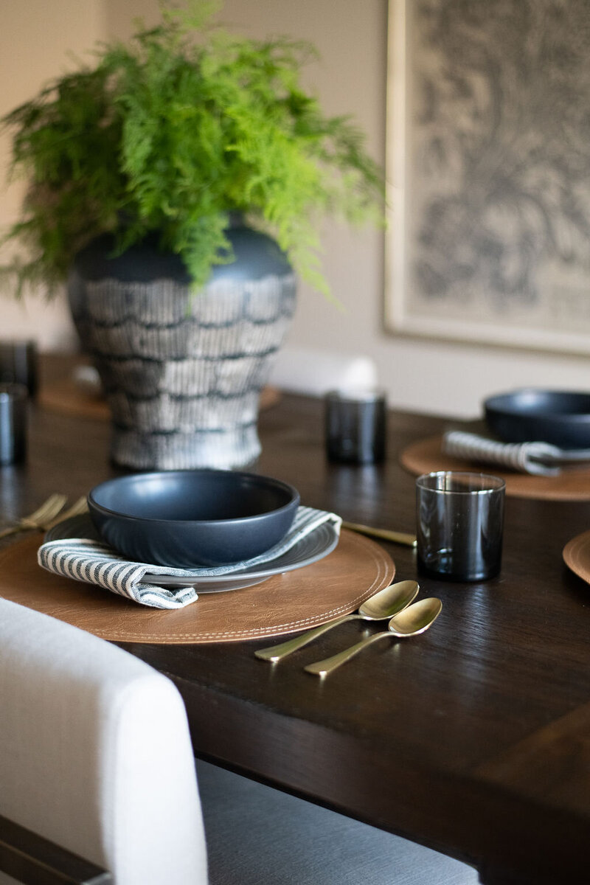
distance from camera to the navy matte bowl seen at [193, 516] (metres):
1.4
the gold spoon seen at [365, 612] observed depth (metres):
1.2
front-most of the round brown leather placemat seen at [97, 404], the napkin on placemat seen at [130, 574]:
napkin on placemat
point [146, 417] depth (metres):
1.6
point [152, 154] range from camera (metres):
1.5
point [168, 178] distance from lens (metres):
1.5
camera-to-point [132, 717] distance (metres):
1.0
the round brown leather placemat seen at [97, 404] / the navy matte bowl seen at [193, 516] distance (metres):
0.8
